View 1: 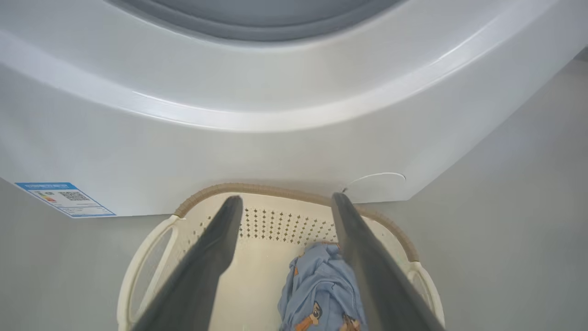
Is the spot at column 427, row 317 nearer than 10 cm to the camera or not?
yes
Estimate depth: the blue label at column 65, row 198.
Approximately 29.0 cm.
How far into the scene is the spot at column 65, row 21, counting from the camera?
I'd say 13.8 cm.
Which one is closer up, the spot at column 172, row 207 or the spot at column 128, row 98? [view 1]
Going with the spot at column 128, row 98.
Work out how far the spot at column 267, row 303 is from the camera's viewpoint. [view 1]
33.0 cm from the camera.
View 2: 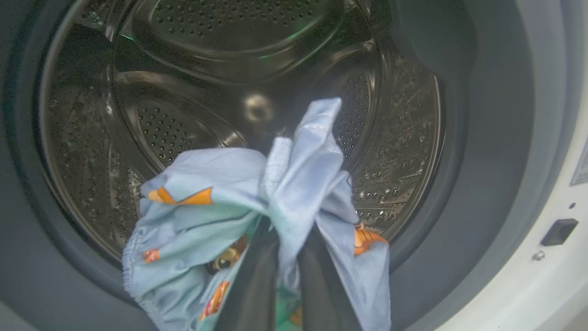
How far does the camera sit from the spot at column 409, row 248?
Its depth is about 19.6 cm.
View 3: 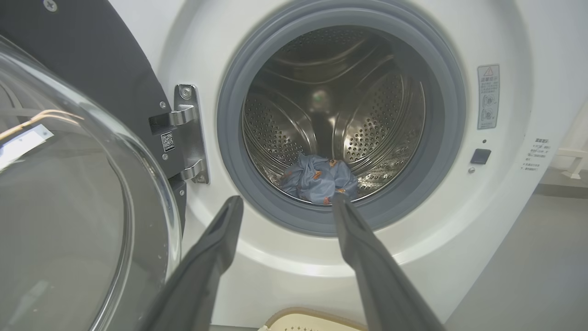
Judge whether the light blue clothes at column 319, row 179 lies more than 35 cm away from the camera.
yes
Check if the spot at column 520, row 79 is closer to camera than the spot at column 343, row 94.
yes
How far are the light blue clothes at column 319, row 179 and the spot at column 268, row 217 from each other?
Close to 13.4 cm.
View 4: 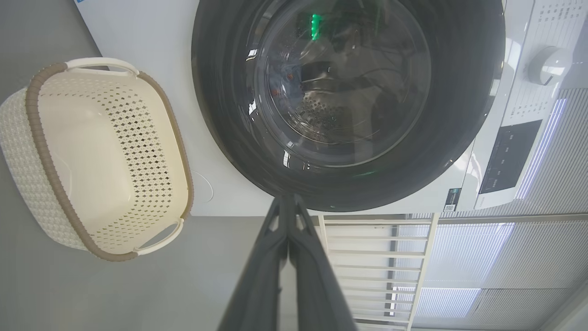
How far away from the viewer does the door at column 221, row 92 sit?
Maybe 39.3 cm.
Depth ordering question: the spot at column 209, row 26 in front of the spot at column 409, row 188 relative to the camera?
yes
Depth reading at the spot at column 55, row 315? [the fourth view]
It's about 32.4 cm away.
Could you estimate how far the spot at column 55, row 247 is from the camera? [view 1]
33.1 cm from the camera.
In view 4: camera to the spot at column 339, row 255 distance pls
Somewhere near 164.8 cm.
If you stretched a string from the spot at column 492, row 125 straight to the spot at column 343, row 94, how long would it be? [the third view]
It's about 35.0 cm.
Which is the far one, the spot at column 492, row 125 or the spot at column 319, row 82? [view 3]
Probably the spot at column 319, row 82.
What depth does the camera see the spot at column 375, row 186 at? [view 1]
The camera is 37.9 cm from the spot at column 375, row 186.
